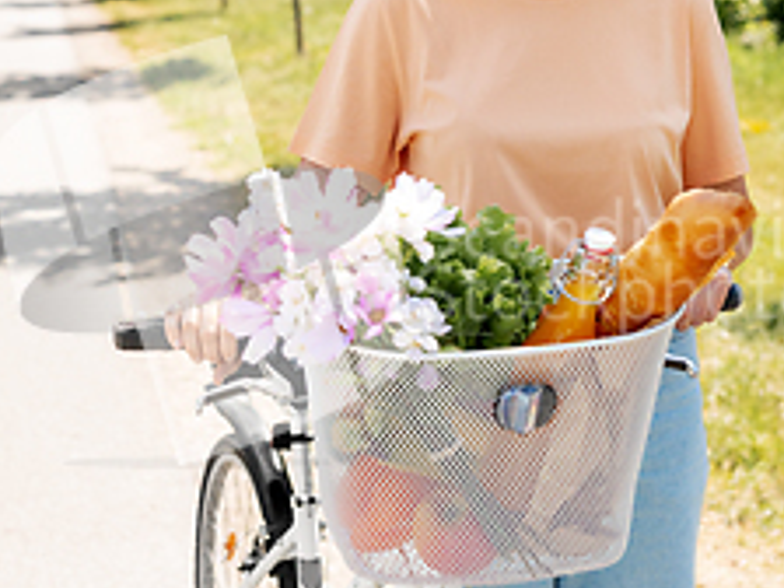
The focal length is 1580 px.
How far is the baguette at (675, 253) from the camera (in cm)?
183.8
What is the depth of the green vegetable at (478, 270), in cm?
175.9
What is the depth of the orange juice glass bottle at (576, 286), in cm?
181.4
